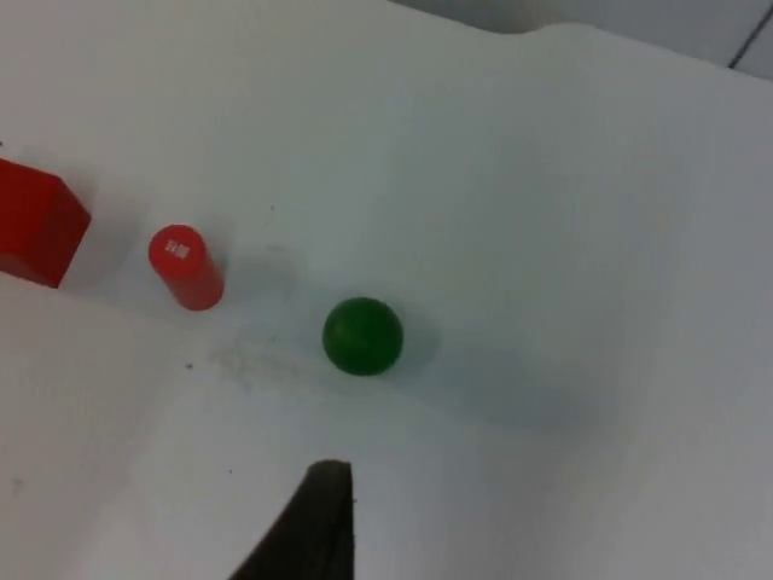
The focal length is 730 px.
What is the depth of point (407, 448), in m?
0.408
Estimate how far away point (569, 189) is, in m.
0.468
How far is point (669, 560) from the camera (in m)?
0.396
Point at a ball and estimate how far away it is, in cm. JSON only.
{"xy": [362, 337], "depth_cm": 39.0}
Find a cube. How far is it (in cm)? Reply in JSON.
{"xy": [36, 224], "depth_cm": 38.7}
